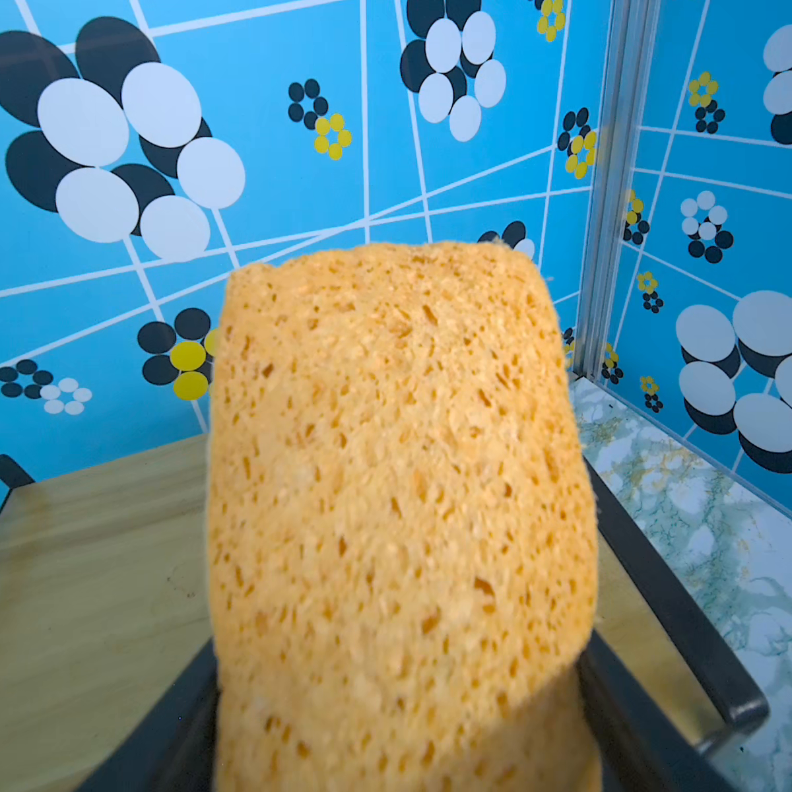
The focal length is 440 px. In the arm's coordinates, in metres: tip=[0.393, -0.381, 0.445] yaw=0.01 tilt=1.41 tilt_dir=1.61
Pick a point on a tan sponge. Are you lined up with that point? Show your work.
Tan sponge: pixel (395, 480)
Where the gripper would land if lowered straight down: (401, 624)
Offset right in the image: about 0.005 m
Offset up in the image: about -0.003 m
Image right, in the arm's axes = (cos(yaw), sin(yaw)) = (cos(0.01), sin(0.01)) = (1.000, 0.010)
Image up, in the arm's axes = (-sin(yaw), cos(yaw)) = (-0.010, 1.000)
Move = offset right * image right + offset up * image up = 0.005 * (1.000, 0.010) + (-0.003) * (-0.010, 1.000) = (0.005, -0.003) m
New position = tip + move = (0.393, -0.381) + (0.005, -0.003) = (0.398, -0.384) m
Length of the move = sqrt(0.005^2 + (-0.003)^2) = 0.006 m
Lined up (within 0.02 m)? 0.006 < 0.02, so yes
